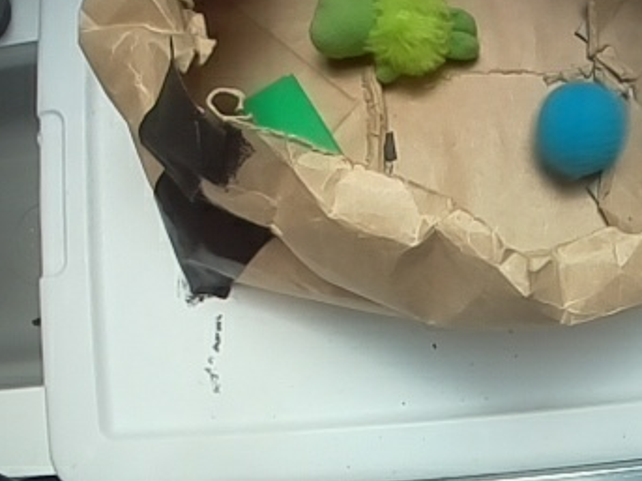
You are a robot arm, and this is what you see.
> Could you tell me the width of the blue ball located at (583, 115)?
0.039 meters
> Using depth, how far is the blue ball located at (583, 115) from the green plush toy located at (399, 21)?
0.091 meters
